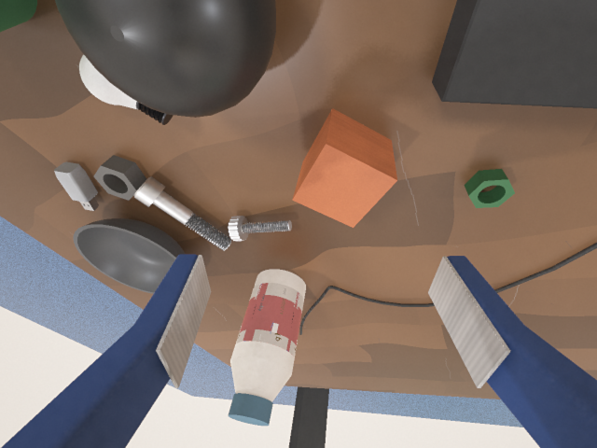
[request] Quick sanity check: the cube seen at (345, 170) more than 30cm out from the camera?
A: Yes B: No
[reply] B
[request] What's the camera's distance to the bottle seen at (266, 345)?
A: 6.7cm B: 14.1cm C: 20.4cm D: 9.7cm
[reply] C
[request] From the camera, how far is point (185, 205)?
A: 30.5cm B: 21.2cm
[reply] B
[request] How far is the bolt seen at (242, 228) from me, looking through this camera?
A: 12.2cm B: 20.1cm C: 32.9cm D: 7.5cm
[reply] B
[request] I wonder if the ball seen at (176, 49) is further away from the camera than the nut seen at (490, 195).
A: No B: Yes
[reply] A
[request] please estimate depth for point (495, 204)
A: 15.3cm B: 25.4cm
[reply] A
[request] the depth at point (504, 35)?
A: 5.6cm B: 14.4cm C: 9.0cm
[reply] C
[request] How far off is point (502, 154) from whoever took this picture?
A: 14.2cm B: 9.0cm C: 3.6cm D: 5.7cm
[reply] A
